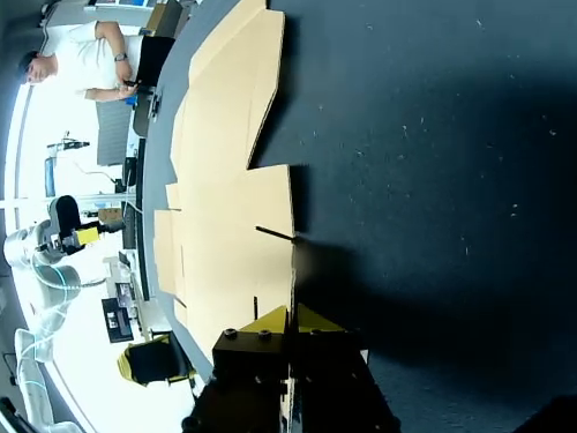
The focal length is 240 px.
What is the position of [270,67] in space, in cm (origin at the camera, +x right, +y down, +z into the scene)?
(-1.2, -9.6, 13.6)

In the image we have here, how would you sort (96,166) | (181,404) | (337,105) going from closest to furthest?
(337,105)
(96,166)
(181,404)

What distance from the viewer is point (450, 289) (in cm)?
6.7

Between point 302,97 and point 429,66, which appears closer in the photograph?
point 429,66

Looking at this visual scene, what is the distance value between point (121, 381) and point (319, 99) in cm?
402.1

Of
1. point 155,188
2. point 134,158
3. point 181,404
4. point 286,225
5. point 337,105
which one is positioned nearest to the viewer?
point 337,105

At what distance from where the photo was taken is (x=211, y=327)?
0.215 metres

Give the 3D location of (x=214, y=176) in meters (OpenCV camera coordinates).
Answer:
(-0.065, -0.035, 0.203)

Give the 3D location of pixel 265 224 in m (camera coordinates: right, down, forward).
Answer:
(-0.013, 0.005, 0.144)

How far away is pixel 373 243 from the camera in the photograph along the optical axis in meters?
0.093

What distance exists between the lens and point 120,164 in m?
2.410

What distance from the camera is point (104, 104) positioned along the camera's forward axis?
7.028 ft

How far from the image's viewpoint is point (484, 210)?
0.059 metres

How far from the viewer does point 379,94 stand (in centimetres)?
8.7

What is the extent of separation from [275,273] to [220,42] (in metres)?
0.244

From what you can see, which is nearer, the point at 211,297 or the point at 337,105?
the point at 337,105

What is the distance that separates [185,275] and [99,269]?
334.0 centimetres

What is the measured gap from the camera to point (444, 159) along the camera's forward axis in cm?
6.9

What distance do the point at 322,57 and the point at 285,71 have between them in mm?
31

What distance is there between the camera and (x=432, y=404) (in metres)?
0.064

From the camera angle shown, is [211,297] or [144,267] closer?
[211,297]

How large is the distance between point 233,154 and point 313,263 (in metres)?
0.104
